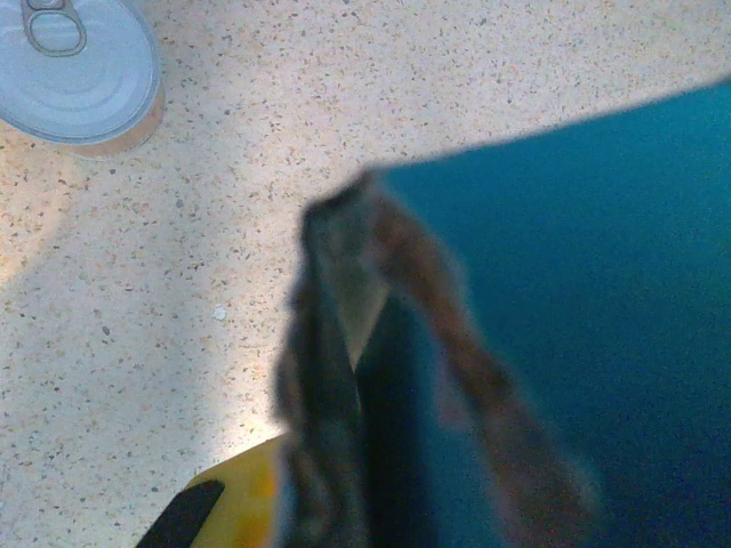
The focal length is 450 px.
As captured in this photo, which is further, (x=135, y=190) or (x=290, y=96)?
(x=290, y=96)

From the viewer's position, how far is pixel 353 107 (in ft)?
0.98

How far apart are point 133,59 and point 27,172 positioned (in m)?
0.10

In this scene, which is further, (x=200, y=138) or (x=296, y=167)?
(x=296, y=167)

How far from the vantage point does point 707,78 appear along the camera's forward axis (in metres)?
0.43

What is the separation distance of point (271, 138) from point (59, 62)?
0.12 metres

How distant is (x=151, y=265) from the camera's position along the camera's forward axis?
26.3 cm

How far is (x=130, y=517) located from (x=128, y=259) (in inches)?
6.31

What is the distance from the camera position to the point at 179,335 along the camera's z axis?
27.3 centimetres

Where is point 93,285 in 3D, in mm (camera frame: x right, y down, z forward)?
(-156, 7, 253)

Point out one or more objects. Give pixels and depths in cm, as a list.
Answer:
- can (74, 69): 19.0 cm

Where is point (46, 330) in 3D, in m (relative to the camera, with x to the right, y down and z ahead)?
(-0.179, 0.032, 0.247)

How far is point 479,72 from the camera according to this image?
334 mm

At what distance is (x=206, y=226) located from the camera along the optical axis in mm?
273

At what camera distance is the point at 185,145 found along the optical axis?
26.4 centimetres

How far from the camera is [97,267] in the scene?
0.25 m

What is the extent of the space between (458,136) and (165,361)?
25.6cm
